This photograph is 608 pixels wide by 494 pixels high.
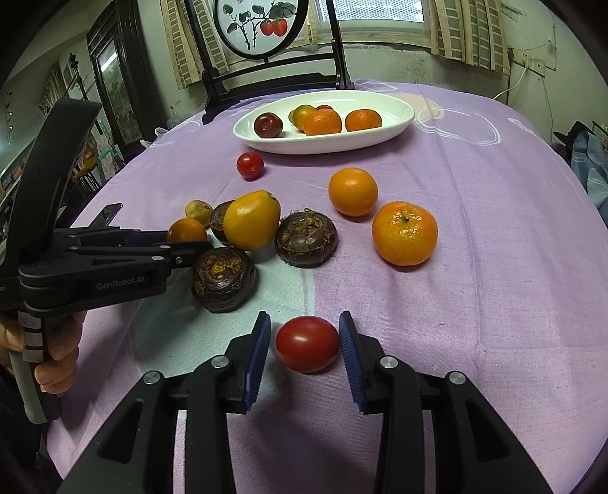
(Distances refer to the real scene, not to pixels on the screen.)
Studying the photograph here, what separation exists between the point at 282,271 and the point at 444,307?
0.11 m

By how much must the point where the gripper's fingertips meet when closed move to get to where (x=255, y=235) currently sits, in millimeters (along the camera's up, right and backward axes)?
(51, -32, -13)

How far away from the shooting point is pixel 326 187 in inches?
8.18

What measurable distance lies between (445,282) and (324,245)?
0.08 meters

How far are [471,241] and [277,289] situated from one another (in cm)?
14.4

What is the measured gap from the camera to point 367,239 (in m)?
0.16

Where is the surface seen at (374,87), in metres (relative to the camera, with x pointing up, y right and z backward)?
(0.395, 0.159, -0.413)

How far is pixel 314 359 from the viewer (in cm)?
10.0

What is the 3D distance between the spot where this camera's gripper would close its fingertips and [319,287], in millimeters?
26

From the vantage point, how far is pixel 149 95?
1.01m

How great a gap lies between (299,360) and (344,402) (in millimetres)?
33

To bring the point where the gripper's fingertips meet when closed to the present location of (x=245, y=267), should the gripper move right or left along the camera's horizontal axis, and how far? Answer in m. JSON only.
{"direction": "left", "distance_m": 0.038}

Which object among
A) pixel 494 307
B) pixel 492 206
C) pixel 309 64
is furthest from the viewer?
pixel 309 64

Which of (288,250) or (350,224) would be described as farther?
(350,224)

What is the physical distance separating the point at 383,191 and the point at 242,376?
18.0 centimetres

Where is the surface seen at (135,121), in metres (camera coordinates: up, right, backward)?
(0.942, -1.161, -1.075)

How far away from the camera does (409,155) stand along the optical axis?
22.4 cm

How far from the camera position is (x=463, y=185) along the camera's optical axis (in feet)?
0.59

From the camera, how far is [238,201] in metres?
0.14

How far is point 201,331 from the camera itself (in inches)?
5.39

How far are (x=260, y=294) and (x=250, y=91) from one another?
55.0cm

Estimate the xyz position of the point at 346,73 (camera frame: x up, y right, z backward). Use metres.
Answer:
(0.399, 0.089, -0.380)

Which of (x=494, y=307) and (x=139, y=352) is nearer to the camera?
(x=494, y=307)

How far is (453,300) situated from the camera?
4.73 inches

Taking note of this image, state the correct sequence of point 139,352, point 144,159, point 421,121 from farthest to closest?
point 144,159 → point 421,121 → point 139,352

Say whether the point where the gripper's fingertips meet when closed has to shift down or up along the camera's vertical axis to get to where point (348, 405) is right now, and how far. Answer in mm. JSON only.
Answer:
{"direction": "down", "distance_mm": 35}

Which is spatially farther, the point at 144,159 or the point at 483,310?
the point at 144,159
